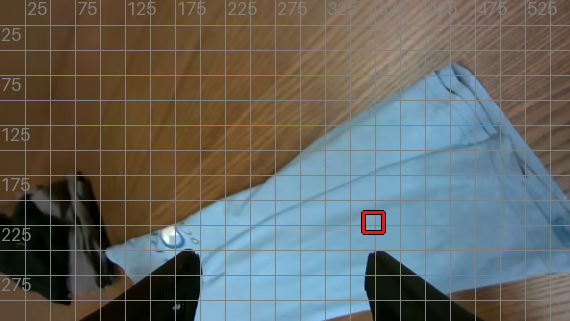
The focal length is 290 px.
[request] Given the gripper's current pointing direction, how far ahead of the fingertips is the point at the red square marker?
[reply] 17.9 cm
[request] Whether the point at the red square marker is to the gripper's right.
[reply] Yep
